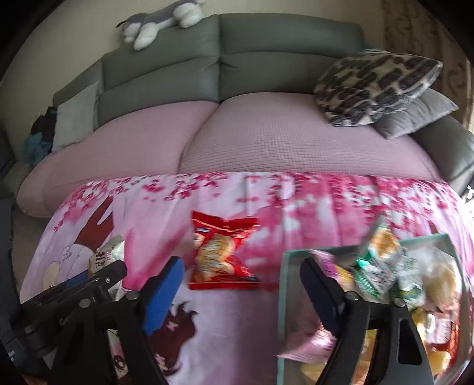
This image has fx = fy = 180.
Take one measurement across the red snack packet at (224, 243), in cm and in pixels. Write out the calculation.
True size ≈ 7.0 cm
Edges: (224, 219), (224, 288)
Size in pixels = 288 - 219 = 69 px
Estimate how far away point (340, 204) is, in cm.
23.4
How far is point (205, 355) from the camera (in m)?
0.130
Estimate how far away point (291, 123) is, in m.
0.391
